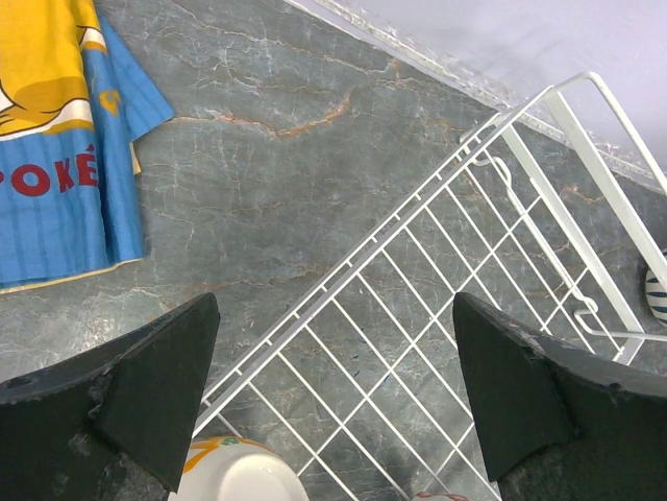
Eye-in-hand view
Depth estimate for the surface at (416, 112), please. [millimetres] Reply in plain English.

Seen from the camera, the surface at (416, 112) lies at a depth of 378 mm.

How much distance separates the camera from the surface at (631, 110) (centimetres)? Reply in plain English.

The camera is separated from the surface at (631, 110) by 37.6 cm.

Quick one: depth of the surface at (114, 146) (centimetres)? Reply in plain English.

Seen from the camera, the surface at (114, 146) lies at a depth of 26.0 cm.

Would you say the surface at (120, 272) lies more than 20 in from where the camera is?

nope

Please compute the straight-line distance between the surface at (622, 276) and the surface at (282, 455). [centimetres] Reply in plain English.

A string stretched from the surface at (622, 276) to the surface at (282, 455) would measure 41.7 cm.

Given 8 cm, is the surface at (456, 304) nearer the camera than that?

nope

